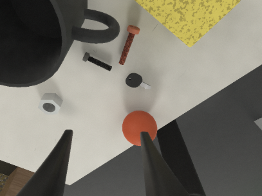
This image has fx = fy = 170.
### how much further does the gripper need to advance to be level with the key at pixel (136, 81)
133 millimeters from the fingertips.

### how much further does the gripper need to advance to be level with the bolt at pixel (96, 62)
130 millimeters from the fingertips.

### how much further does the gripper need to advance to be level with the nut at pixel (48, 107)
127 millimeters from the fingertips.

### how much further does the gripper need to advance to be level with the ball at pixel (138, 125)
89 millimeters from the fingertips.

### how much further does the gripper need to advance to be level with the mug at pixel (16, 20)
131 millimeters from the fingertips.

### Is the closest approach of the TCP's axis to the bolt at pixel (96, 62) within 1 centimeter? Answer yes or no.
no

